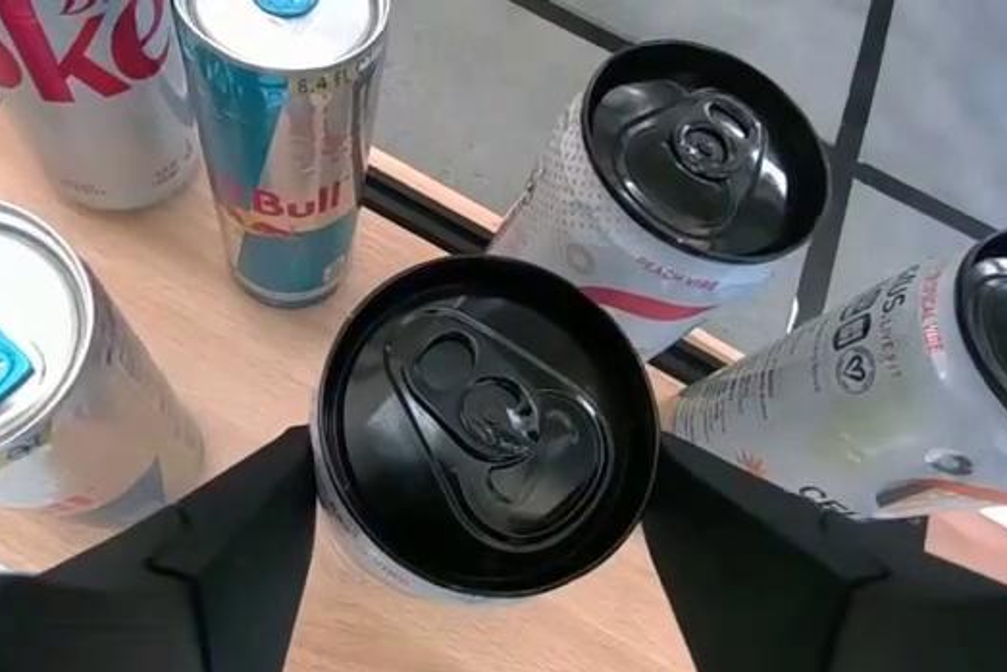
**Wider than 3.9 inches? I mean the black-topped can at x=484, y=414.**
No.

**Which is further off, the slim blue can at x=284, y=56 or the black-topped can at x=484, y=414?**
slim blue can

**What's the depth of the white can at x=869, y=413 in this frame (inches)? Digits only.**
5.6

